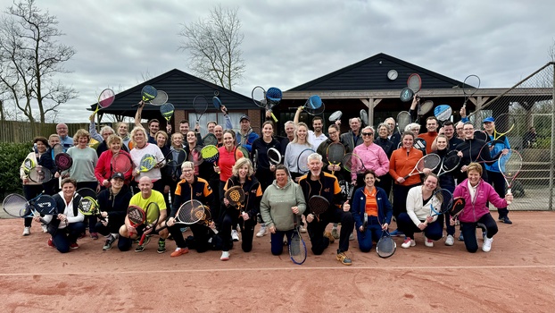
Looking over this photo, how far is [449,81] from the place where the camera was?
1656 cm

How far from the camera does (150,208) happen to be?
4.90m

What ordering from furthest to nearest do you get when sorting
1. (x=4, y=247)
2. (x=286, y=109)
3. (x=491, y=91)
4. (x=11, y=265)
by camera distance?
(x=286, y=109) > (x=491, y=91) > (x=4, y=247) > (x=11, y=265)

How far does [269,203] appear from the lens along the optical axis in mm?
4926

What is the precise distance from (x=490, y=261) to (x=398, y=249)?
1.23 metres

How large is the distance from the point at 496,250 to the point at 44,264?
6.86 metres

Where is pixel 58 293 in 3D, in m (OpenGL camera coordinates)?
(-2.54, -1.59, -3.79)

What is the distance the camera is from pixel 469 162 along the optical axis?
5.79 metres

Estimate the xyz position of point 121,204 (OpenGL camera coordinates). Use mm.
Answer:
(-2569, -788, -5387)

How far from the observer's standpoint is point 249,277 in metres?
4.15

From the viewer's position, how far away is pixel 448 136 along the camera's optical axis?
607 centimetres

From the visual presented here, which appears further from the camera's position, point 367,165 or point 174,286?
point 367,165

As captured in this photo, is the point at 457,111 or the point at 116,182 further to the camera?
the point at 457,111

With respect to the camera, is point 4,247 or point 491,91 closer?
point 4,247

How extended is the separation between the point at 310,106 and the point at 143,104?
138 inches

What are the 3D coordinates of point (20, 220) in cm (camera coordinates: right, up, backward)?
(-606, -150, -769)

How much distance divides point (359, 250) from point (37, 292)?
4.29 m

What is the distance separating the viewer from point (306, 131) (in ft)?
18.4

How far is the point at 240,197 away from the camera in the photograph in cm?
488

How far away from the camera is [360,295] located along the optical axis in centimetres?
362

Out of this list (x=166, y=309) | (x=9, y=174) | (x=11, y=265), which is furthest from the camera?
(x=9, y=174)

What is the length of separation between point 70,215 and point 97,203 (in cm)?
52

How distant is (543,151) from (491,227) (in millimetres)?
6102
